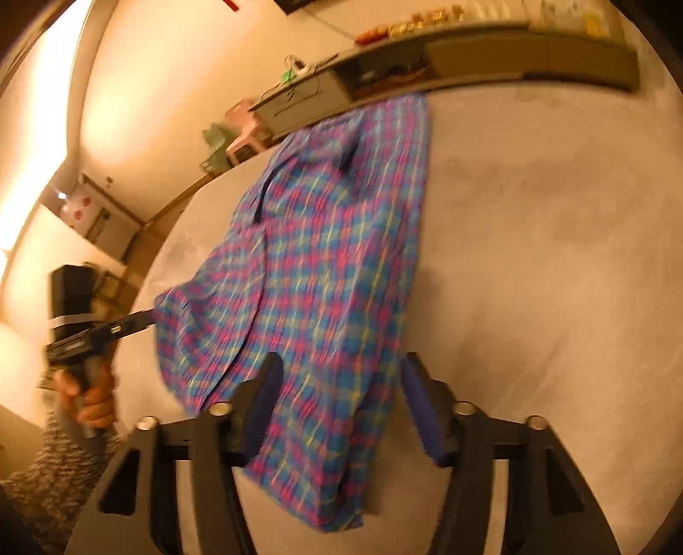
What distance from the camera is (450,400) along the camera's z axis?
0.076 meters

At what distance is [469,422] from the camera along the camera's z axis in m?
0.064

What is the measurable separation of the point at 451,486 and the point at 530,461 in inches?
1.01

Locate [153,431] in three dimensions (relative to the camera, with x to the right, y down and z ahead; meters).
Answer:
(-0.056, 0.043, 0.055)

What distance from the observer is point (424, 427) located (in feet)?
0.250

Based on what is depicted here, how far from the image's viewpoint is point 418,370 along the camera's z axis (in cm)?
9.4

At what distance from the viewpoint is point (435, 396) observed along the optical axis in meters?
0.079

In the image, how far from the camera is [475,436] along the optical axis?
0.058 metres

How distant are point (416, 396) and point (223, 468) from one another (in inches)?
2.68

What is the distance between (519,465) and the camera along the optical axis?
5.2cm

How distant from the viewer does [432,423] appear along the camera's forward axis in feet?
0.233

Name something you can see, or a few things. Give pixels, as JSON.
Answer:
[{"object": "shirt", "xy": [325, 265]}]

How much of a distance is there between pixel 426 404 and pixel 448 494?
0.035 m

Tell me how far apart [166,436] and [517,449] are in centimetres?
10.7

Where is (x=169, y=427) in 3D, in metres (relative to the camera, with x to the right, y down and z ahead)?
(-0.054, 0.044, 0.061)
